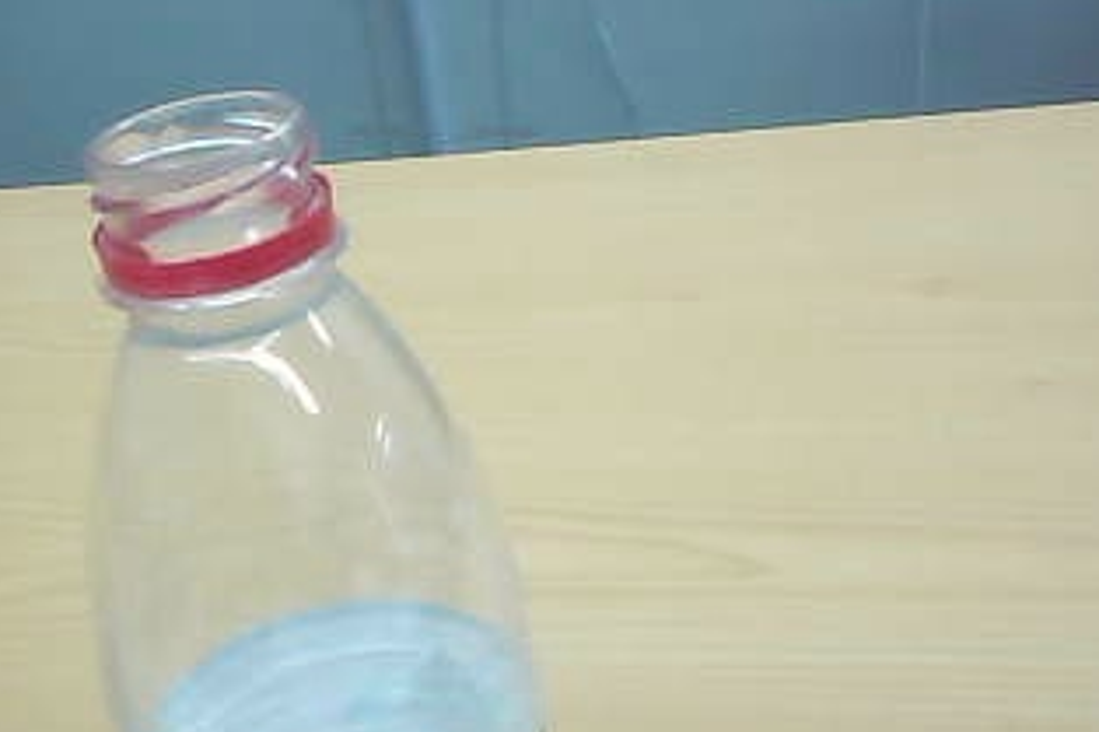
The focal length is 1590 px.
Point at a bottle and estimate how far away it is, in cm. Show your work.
Pixel: (320, 677)
Endpoints: (109, 689), (519, 611)
Apparent size = √((519 − 109)² + (689 − 611)²) = 417 px
Actual size ≈ 5.8 cm
Depth = focal length × actual size ÷ apparent size = 1590 × 5.8 ÷ 417 = 22.1 cm
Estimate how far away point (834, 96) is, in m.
1.928
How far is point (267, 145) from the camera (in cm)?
19.3
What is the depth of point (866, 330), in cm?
58.8
